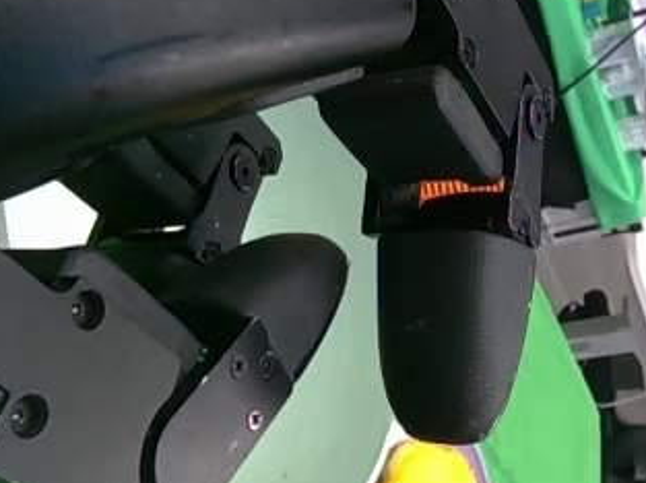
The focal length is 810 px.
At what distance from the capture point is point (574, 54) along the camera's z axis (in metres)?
1.017

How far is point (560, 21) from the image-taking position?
0.992m

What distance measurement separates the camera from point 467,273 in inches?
4.93

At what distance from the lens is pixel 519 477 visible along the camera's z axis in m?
0.708

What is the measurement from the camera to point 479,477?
22.39 inches

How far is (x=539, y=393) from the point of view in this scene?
80.5cm

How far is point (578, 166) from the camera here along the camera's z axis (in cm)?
111.8

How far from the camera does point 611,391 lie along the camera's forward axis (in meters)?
2.021

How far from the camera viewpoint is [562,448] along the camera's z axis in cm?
84.2
